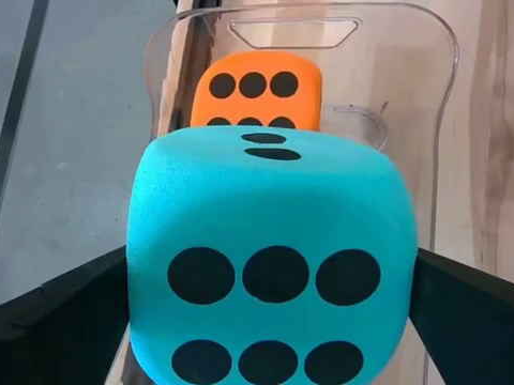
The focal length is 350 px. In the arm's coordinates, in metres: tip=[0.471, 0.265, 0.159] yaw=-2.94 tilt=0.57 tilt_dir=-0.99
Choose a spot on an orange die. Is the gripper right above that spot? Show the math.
Orange die: at (256, 90)
Spot straight below the gripper: (269, 256)
Offset right in the picture ≈ -0.018 m
Offset up in the picture ≈ 0.099 m
Picture right, in the arm's axes = (cos(yaw), sin(yaw)) = (cos(-2.94), sin(-2.94)) = (-0.980, -0.200)
Picture up, in the arm's axes = (-sin(yaw), cos(yaw)) = (0.200, -0.980)
Move = offset right × picture right + offset up × picture up = -0.018 × (-0.980, -0.200) + 0.099 × (0.200, -0.980) = (0.037, -0.093) m
New position = tip + move = (0.471, 0.265) + (0.037, -0.093) = (0.508, 0.172) m
Distance to move = √(0.037² + (-0.093)²) = 0.100 m
Lined up (within 0.02 m)? 0.100 ≥ 0.02, so no
